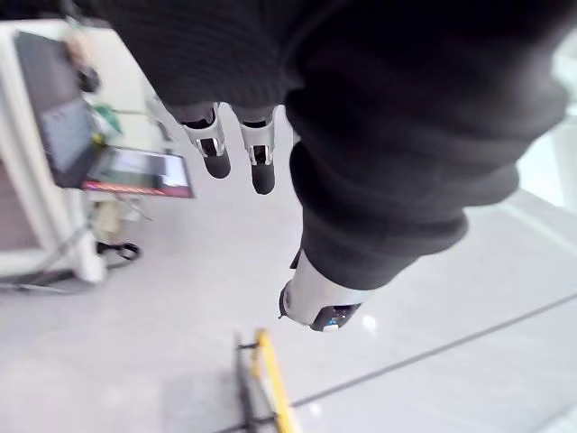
| more remote of the surface at 481,139 and the surface at 269,162 | surface at 269,162 |
| more remote of the surface at 205,69 and the surface at 279,43 | surface at 205,69 |
| the surface at 537,127 camera distance (millimeters) | 65 |
| range the surface at 334,53 to the surface at 481,139 (millimeters) | 41 |
